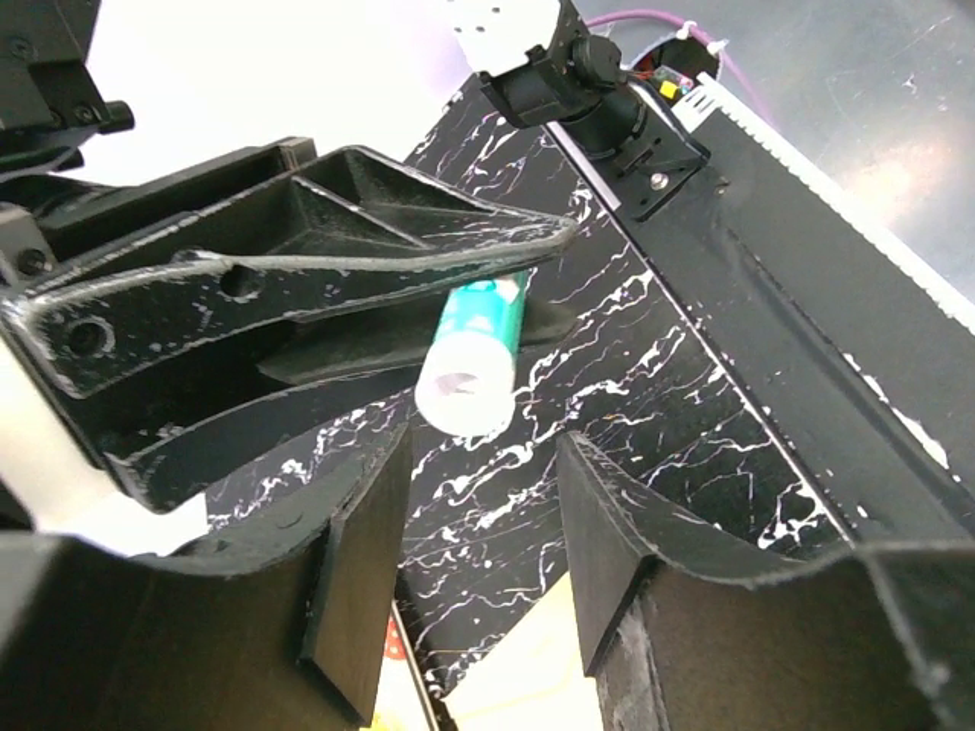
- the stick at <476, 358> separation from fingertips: 35mm
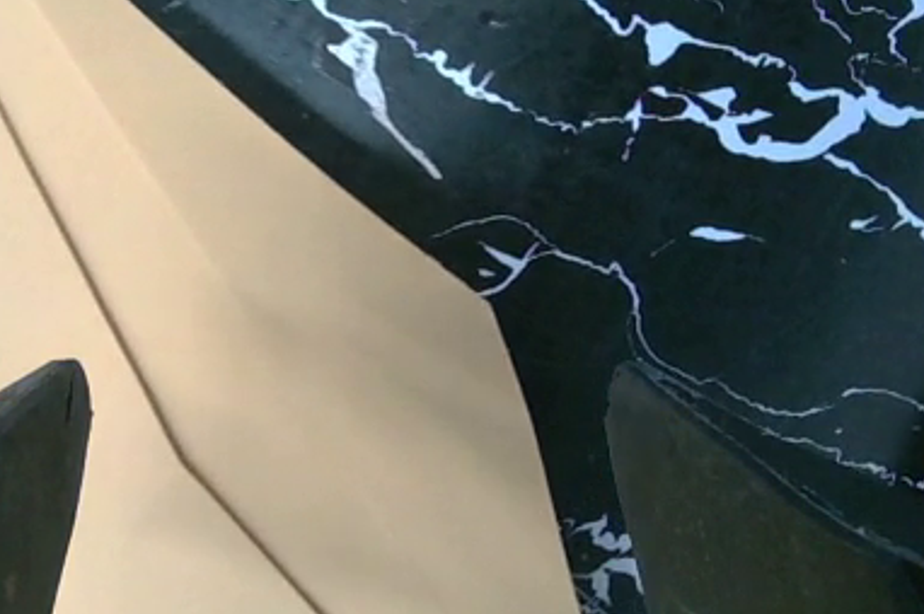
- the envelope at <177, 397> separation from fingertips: 65mm
